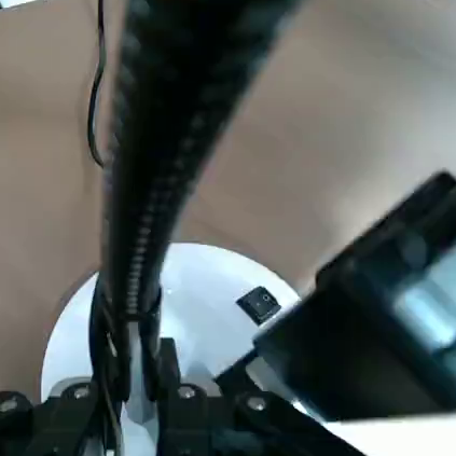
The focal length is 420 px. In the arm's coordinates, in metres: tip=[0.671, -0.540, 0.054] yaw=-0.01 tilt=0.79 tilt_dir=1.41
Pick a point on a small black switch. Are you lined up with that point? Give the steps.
Small black switch: at (258, 304)
Where the gripper would land if lowered vertically: (133, 398)
Offset right in the image ≈ 0.063 m
Offset up in the image ≈ 0.048 m
Image right, in the arm's axes = (cos(yaw), sin(yaw)) = (cos(-0.01), sin(-0.01)) = (1.000, -0.010)
Image up, in the arm's axes = (-sin(yaw), cos(yaw)) = (0.010, 1.000)
Move = offset right × image right + offset up × image up = 0.063 × (1.000, -0.010) + 0.048 × (0.010, 1.000) = (0.063, 0.047) m
Goal = tip + move = (0.671, -0.540) + (0.063, 0.047) = (0.734, -0.493) m
Distance to move = √(0.063² + 0.047²) = 0.079 m
Lined up (within 0.02 m)? 0.079 ≥ 0.02, so no
